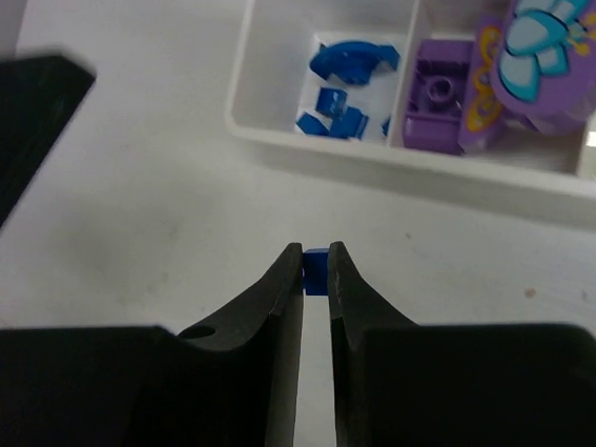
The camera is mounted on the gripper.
Query: How far should the jaws open to grab the tiny blue brick at (331, 102)? Use mm.
Result: roughly 18 mm
Query: Work out whether the white three-compartment tray or the tiny blue brick at (331, 102) is the more distant one.
Result: the tiny blue brick
Query: what is distance of the blue lego at (352, 60) to the camera
Use mm.
Result: roughly 238 mm
